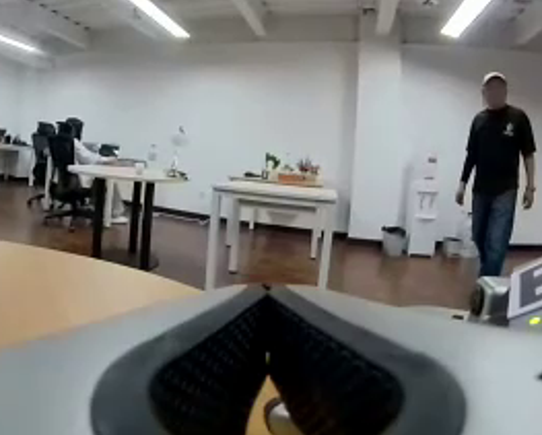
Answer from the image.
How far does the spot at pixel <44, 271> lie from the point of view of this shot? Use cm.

41.0 centimeters

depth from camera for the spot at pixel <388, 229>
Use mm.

3425 millimeters

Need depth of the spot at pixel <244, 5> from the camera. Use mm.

2809 millimeters

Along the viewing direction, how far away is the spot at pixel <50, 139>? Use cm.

256.7 centimeters

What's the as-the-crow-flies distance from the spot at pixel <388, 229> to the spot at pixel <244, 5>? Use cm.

296.6 centimeters

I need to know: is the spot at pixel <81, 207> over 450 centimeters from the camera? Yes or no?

no

